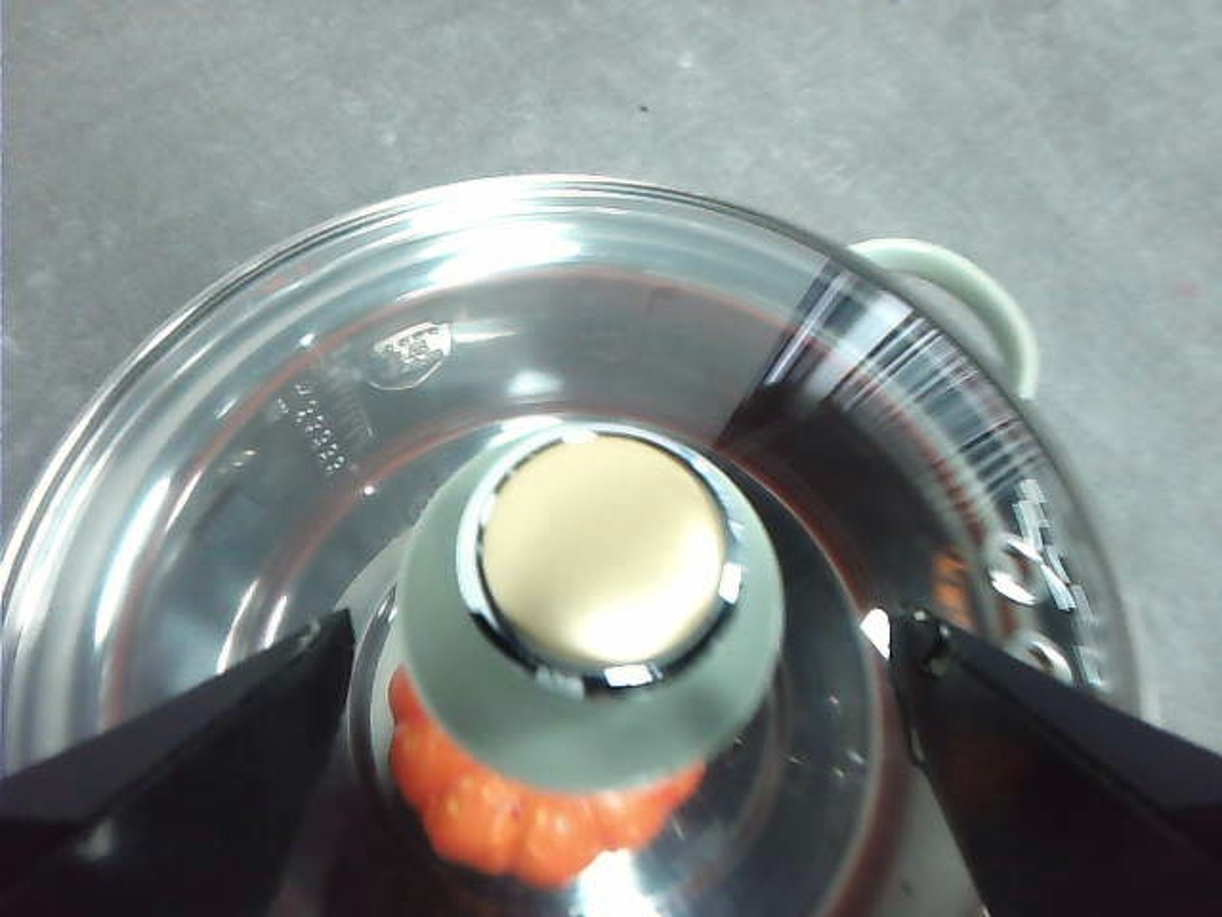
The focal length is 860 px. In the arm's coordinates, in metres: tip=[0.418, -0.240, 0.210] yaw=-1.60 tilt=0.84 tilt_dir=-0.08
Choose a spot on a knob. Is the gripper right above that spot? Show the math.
Knob: pixel (592, 608)
Where the gripper would land: (622, 642)
Offset right in the picture ≈ -0.004 m
Offset up in the picture ≈ 0.006 m
Picture right, in the arm's axes = (cos(yaw), sin(yaw)) = (cos(-1.60), sin(-1.60)) = (-0.029, -1.000)
Picture up, in the arm's axes = (-sin(yaw), cos(yaw)) = (1.000, -0.029)
Move = offset right × picture right + offset up × picture up = -0.004 × (-0.029, -1.000) + 0.006 × (1.000, -0.029) = (0.006, 0.004) m
Target = tip + move = (0.418, -0.240) + (0.006, 0.004) = (0.424, -0.236) m
Distance to move = √(0.006² + 0.004²) = 0.007 m
Lined up (within 0.02 m)? 0.007 < 0.02, so yes
